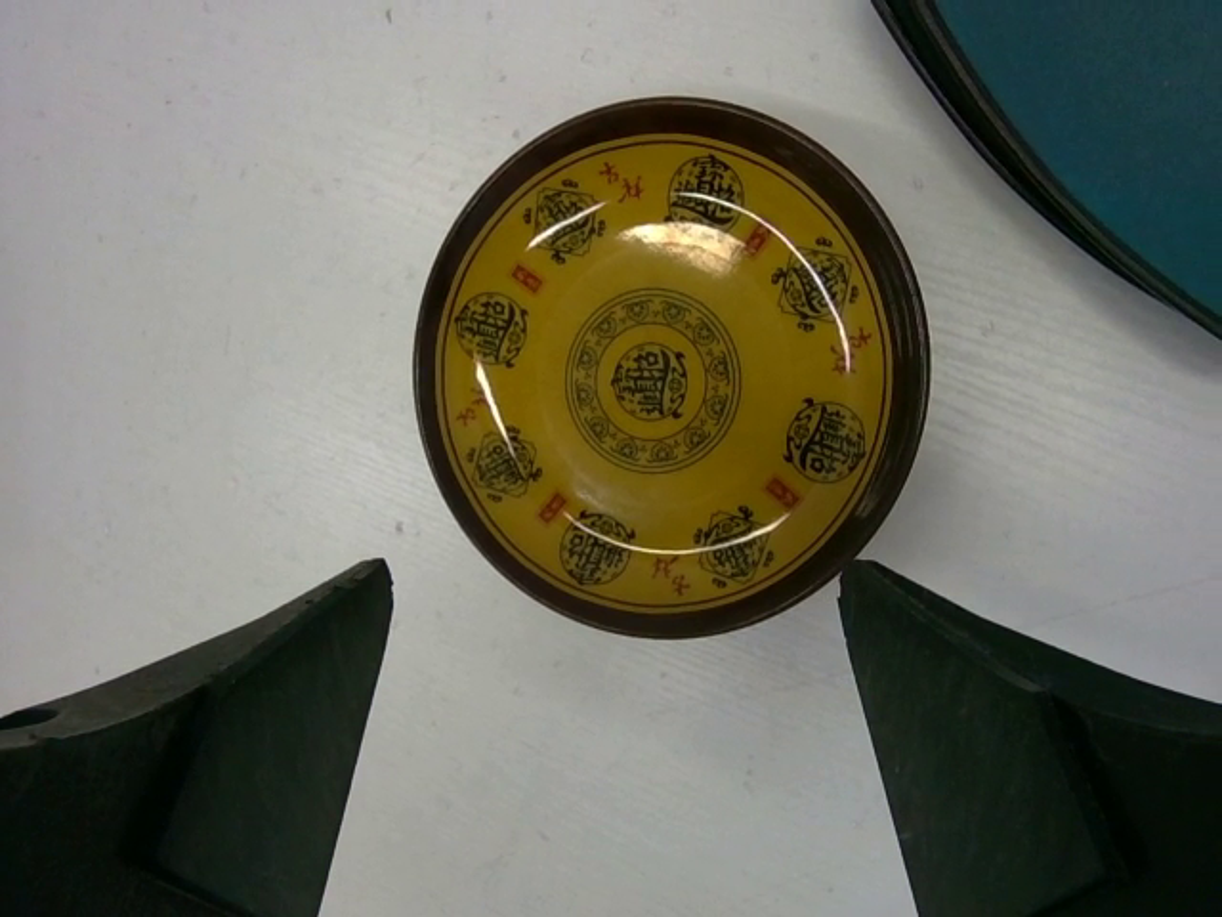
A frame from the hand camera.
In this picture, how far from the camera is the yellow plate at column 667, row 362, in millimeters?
221 millimeters
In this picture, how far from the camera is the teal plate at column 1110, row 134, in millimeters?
189 millimeters
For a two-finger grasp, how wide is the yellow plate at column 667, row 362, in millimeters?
150 millimeters
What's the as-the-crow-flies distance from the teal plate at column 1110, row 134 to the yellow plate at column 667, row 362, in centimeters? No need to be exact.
13 centimeters
